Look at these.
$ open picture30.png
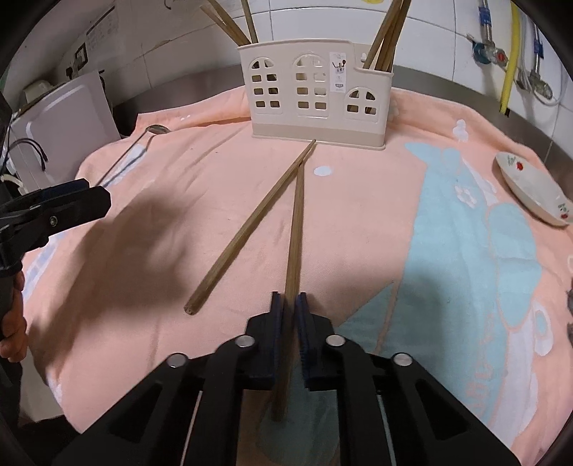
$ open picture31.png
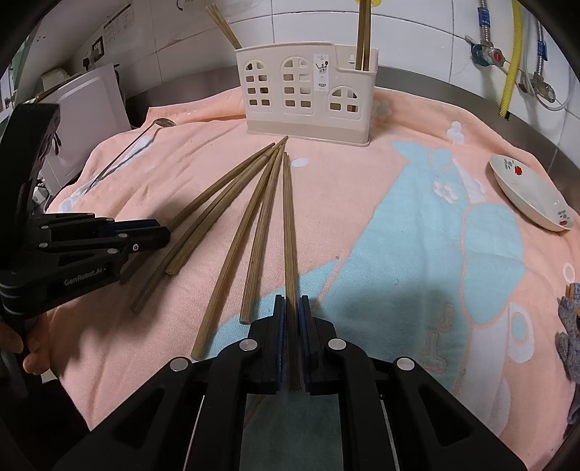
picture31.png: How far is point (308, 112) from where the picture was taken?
25.8 cm
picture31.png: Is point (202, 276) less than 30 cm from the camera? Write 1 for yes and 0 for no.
1
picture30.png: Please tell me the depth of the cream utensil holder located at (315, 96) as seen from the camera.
22.2 cm
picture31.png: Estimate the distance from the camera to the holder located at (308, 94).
23.8 cm
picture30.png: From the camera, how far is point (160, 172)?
25.6 cm
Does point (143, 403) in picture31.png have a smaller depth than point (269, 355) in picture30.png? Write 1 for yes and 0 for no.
1
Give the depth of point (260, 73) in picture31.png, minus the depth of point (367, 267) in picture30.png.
9.4 cm
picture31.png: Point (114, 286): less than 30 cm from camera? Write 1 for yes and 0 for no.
1
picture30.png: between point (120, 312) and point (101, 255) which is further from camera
point (101, 255)
